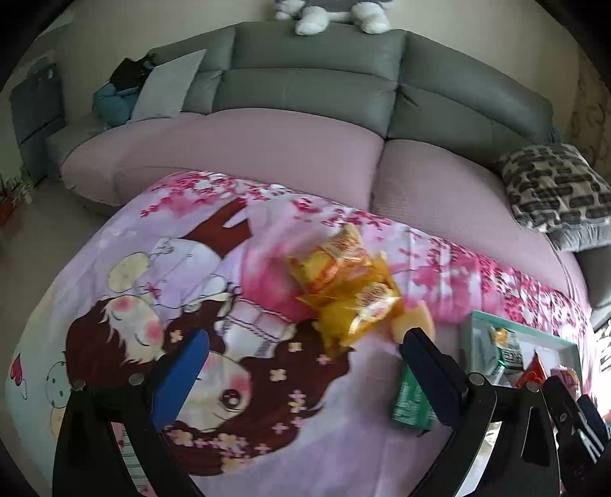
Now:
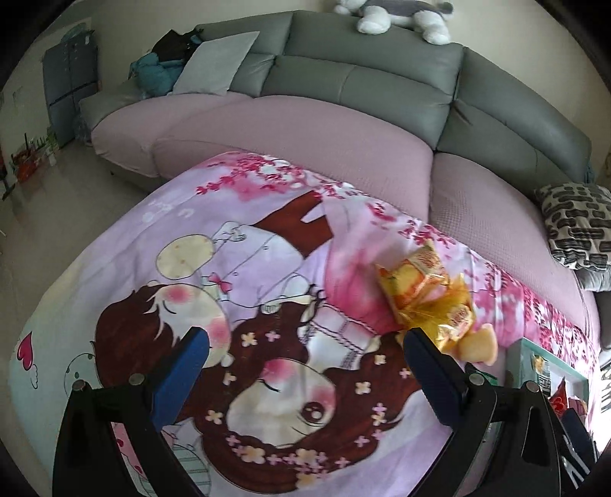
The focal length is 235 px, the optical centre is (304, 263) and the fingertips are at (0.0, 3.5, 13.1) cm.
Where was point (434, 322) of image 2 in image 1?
[340, 304]
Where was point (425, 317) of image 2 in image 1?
[328, 300]
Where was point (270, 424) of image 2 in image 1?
[194, 410]
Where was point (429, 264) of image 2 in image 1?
[343, 247]
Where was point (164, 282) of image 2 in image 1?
[112, 295]
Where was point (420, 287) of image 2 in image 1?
[332, 272]
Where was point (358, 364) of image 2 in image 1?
[272, 352]
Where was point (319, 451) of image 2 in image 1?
[240, 436]
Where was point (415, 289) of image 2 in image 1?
[327, 274]
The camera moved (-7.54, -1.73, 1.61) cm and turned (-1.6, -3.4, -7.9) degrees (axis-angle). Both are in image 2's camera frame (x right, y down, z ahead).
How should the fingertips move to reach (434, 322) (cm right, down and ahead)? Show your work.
Same point in image 1: (340, 304)
Lens distortion: too large to triangulate
Estimated depth ≈ 17.8 cm
Right of the camera ≈ 11.4 cm
Down from the camera ≈ 5.2 cm
Offset = (right, down, depth) − fingertips = (11.4, 5.2, 17.8) − (0.0, 3.5, 13.1) = (11.4, 1.7, 4.7) cm
Between the fingers? no
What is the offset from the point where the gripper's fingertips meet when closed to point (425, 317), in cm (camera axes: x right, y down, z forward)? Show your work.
Same point in image 1: (328, 300)
Lens distortion: too large to triangulate
Estimated depth ≈ 18.4 cm
Right of the camera ≈ 10.7 cm
Down from the camera ≈ 4.8 cm
Offset = (right, down, depth) − fingertips = (10.7, 4.8, 18.4) − (0.0, 3.5, 13.1) = (10.7, 1.3, 5.3) cm
Between the fingers? no
